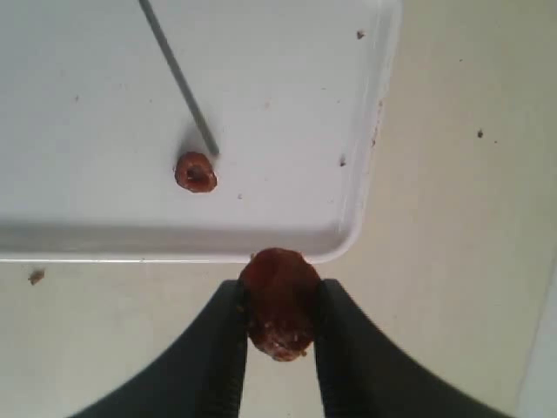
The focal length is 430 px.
Prompt: Can you see the tray? (Y/N)
Response: Y.

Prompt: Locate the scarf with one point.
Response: I don't see any scarf in this image.

